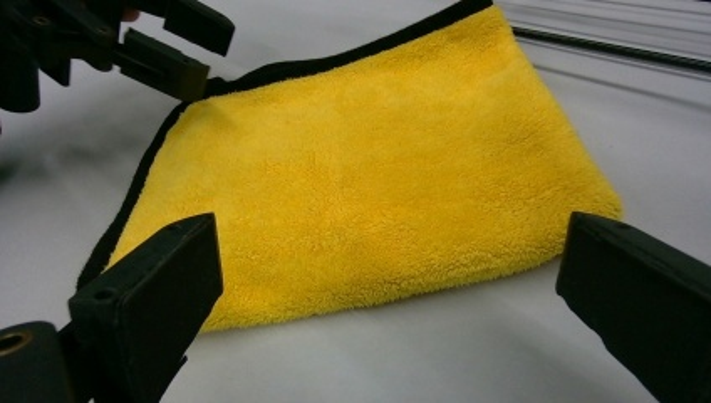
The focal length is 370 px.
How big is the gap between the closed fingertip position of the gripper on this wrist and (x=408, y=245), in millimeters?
35

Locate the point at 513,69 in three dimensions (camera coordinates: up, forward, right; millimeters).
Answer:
(67, 184, 81)

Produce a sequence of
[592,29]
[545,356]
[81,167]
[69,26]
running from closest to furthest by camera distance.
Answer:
[545,356]
[69,26]
[592,29]
[81,167]

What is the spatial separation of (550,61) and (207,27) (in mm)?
208

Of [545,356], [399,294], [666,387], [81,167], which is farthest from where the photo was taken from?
[81,167]

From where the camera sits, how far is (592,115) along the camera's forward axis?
0.17 metres

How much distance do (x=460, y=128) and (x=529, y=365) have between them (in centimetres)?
10.3

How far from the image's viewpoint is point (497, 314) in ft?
0.42

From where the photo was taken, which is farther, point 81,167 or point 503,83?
point 81,167

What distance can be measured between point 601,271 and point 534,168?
0.08m

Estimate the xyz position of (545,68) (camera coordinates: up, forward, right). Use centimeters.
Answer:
(7.3, 19.9, 10.5)

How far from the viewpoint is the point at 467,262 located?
135mm

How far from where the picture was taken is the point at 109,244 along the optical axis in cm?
19.1

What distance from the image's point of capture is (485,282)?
0.14 meters

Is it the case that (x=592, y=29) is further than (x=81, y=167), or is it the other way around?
(x=81, y=167)

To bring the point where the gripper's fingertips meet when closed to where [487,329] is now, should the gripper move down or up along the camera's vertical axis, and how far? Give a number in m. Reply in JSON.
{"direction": "down", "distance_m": 0.038}

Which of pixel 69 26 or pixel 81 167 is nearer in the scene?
pixel 69 26

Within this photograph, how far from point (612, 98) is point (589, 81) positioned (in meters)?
0.02

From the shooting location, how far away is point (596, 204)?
0.13 metres

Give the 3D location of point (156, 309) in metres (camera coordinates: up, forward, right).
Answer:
(-0.020, 0.066, -0.036)

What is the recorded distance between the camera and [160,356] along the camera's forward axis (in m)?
0.07

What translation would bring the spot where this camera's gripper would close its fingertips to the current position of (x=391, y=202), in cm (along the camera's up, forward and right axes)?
(0.6, 4.5, 0.7)

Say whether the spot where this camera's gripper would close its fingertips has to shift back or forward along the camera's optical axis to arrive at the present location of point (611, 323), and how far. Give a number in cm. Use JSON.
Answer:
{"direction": "back", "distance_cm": 3.8}

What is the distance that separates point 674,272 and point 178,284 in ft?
0.30

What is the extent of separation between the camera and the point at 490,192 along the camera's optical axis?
15.0cm

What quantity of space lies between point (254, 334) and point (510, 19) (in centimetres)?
23.9

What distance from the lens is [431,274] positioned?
13.7cm
